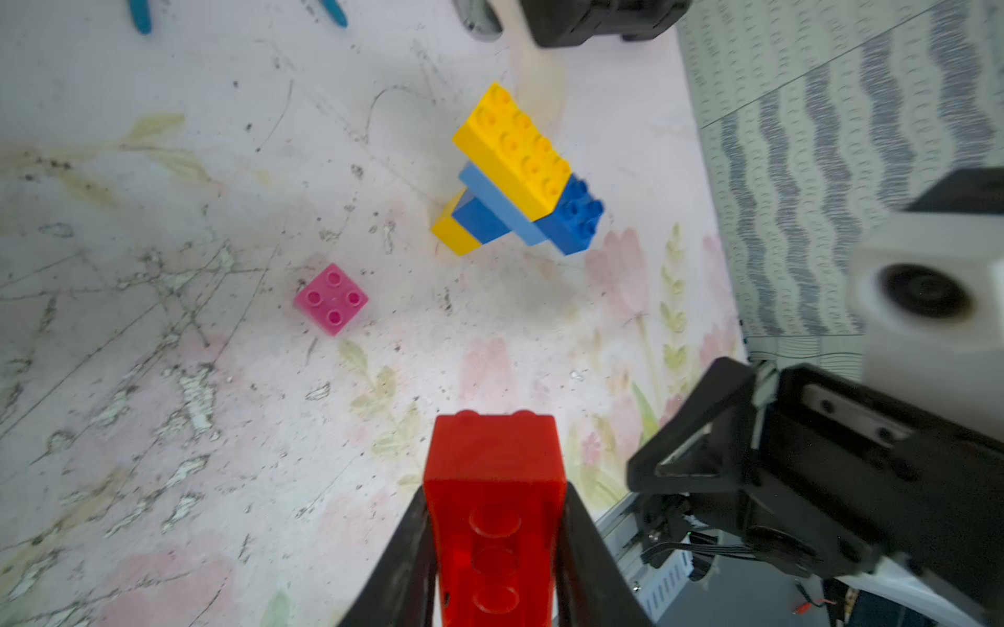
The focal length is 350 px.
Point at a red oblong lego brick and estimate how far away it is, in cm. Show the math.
Pixel: (493, 482)
Endpoints: (432, 519), (559, 519)
Size in the image = 559 - 432 = 127 px
Real size ≈ 2.8 cm
Depth = focal length × real size / size in the image = 350 × 2.8 / 127 = 7.7 cm
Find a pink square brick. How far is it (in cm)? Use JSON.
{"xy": [332, 299], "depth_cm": 22.0}
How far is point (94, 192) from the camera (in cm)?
18.2
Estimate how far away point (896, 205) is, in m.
0.45
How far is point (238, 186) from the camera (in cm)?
21.6
